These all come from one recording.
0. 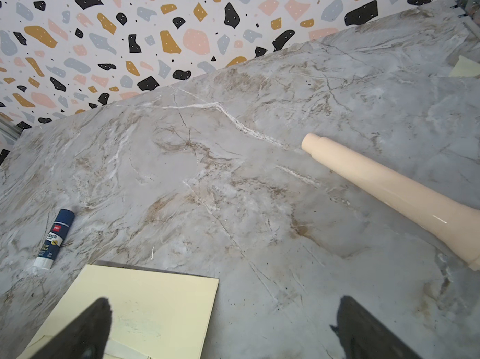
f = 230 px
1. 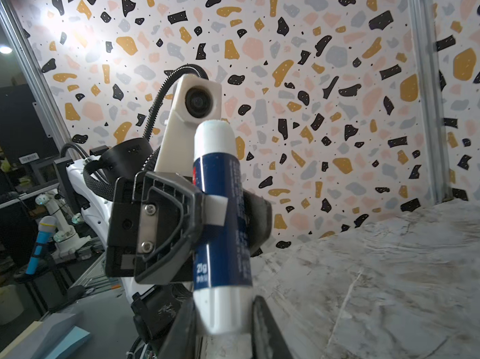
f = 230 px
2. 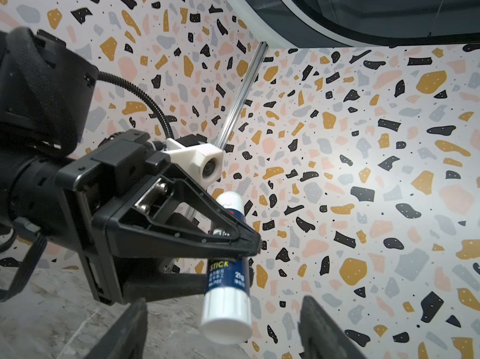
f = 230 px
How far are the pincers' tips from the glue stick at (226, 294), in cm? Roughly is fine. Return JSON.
{"answer_cm": 2}
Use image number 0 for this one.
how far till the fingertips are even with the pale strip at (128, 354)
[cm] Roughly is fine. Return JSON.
{"answer_cm": 8}
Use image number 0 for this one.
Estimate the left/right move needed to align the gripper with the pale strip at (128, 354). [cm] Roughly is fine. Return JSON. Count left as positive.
{"left_cm": 10}
